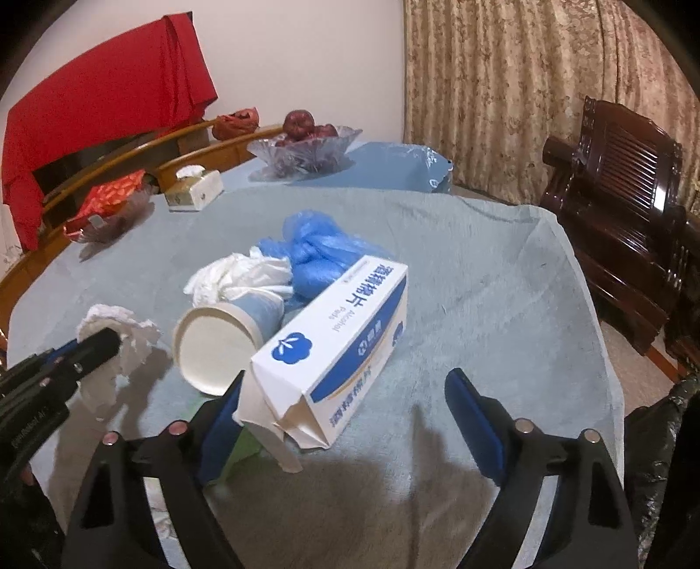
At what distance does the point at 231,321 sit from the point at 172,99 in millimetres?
1280

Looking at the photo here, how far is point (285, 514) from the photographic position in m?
0.103

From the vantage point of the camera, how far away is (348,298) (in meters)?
0.140

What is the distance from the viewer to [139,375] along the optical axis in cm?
17.2

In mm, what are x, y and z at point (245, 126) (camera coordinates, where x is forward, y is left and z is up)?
(1057, 520, 852)

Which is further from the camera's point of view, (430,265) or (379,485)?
(430,265)

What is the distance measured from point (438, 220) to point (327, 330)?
0.245 m

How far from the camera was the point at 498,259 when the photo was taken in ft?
0.817

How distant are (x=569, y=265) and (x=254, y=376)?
0.899 ft

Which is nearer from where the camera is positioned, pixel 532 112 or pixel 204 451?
pixel 204 451

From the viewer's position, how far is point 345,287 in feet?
0.481

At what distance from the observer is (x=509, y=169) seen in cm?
157.3

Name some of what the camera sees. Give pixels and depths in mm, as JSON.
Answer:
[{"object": "bench", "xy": [503, 272], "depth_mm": 235}, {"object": "paper cup", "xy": [219, 346], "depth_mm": 129}]

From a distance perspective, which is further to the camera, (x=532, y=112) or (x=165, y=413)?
(x=532, y=112)

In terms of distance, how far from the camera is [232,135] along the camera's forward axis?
1.063 m

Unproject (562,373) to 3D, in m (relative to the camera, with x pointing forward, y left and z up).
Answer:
(0.141, -0.150, -0.053)

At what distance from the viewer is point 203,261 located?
0.973 feet

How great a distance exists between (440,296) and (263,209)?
0.303 meters
